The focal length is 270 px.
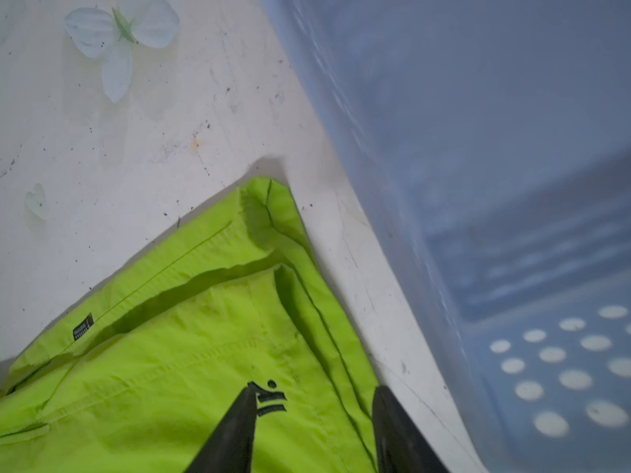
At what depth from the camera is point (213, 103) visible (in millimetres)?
191

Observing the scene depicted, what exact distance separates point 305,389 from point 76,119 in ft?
0.940

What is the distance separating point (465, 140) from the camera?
0.139m

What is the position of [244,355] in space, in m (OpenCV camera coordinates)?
(-0.050, 0.079, 0.184)

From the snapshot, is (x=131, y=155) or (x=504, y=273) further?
(x=131, y=155)

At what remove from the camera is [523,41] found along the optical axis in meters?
0.129

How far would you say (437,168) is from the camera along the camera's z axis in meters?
0.144

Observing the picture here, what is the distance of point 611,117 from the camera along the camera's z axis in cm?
12.2

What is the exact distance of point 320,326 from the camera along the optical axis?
0.570ft

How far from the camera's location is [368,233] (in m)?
0.165

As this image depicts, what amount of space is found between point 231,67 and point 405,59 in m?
0.113

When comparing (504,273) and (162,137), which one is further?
(162,137)

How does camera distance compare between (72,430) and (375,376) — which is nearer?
(375,376)

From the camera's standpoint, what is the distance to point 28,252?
286 millimetres

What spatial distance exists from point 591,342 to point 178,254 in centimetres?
24.1

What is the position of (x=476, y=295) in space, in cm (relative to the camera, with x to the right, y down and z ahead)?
(8.9, 3.1, 14.5)

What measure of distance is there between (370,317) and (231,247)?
10.4 cm

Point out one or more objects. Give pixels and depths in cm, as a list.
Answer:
- light-blue perforated basket (518, 205): 13.5 cm
